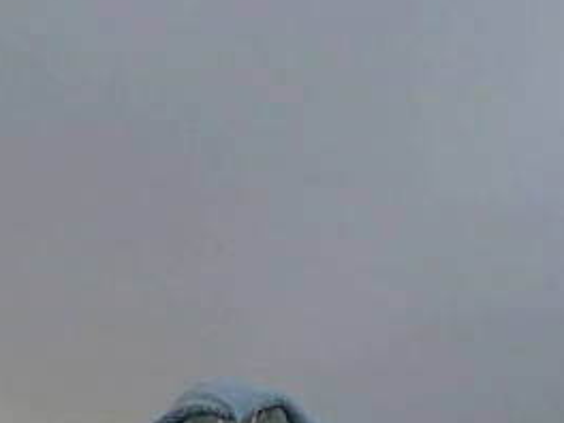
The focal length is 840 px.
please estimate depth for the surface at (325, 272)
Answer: 0.74 m
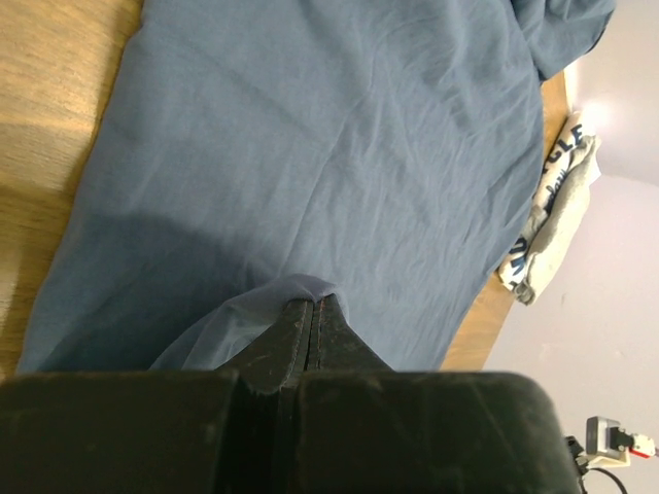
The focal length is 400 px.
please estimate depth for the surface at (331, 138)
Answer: 0.21 m
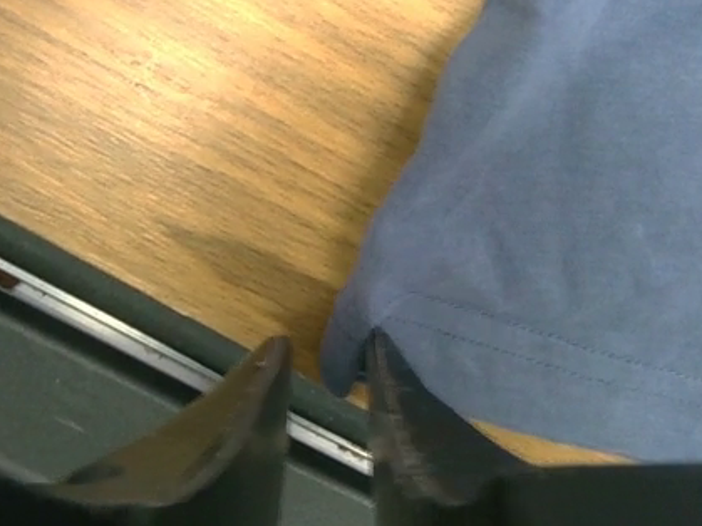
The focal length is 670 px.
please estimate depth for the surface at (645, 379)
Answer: 0.15 m
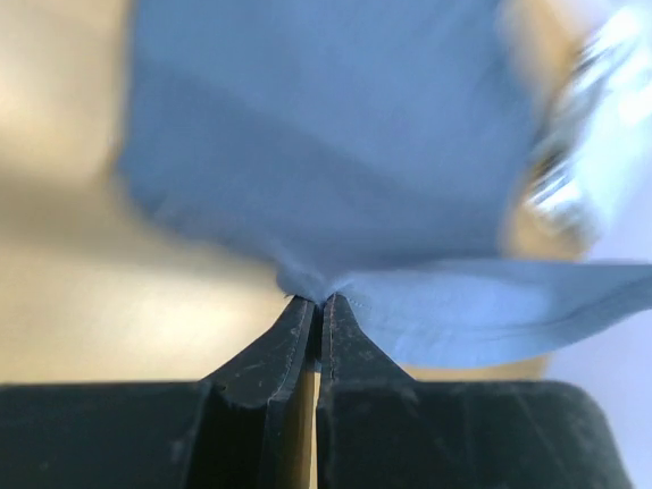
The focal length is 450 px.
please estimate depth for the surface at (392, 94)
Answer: 0.42 m
